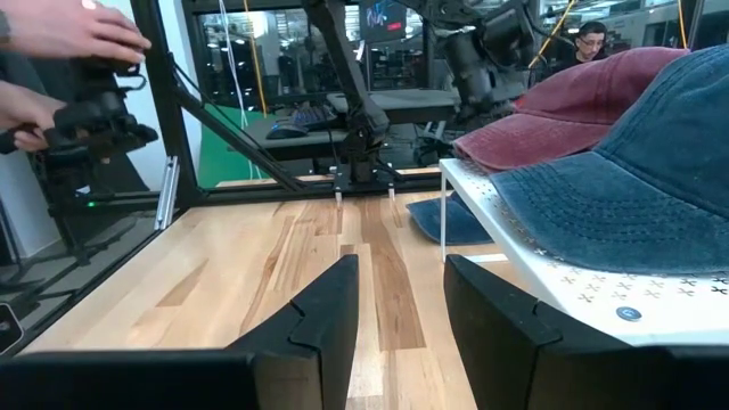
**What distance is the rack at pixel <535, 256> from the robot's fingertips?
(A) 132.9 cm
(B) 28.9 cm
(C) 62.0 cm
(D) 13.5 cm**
D

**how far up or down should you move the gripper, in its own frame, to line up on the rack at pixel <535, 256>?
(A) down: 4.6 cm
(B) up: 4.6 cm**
A

